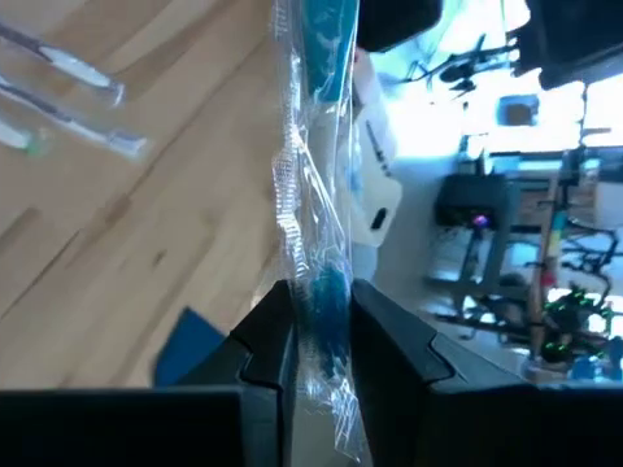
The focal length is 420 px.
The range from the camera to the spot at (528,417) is 4.2 centimetres.
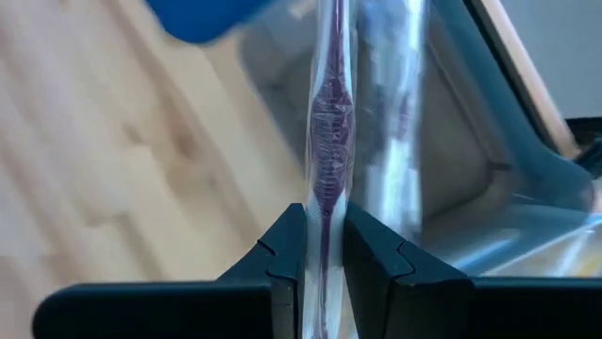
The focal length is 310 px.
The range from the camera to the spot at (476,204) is 24.8 centimetres.
